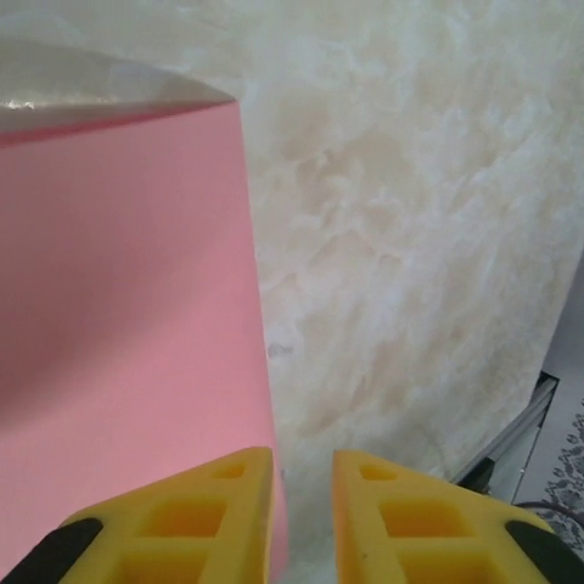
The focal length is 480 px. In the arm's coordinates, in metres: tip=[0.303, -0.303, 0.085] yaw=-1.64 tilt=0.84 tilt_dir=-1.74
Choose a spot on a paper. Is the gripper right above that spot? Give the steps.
Paper: pixel (89, 316)
Spot straight below the gripper: (142, 351)
Gap right in the picture ~ -0.011 m
Gap up in the picture ~ 0.015 m
Picture right, in the arm's axes = (cos(yaw), sin(yaw)) = (cos(-1.64), sin(-1.64)) = (-0.069, -0.998)
Picture up, in the arm's axes = (-sin(yaw), cos(yaw)) = (0.998, -0.069)
Move = gap right * picture right + gap up * picture up = -0.011 * (-0.069, -0.998) + 0.015 * (0.998, -0.069) = (0.016, 0.010) m
Goal = tip + move = (0.303, -0.303) + (0.016, 0.010) = (0.319, -0.293) m
Distance to move = sqrt(0.016**2 + 0.010**2) = 0.019 m
Lined up (within 0.02 m)? 0.019 < 0.02, so yes
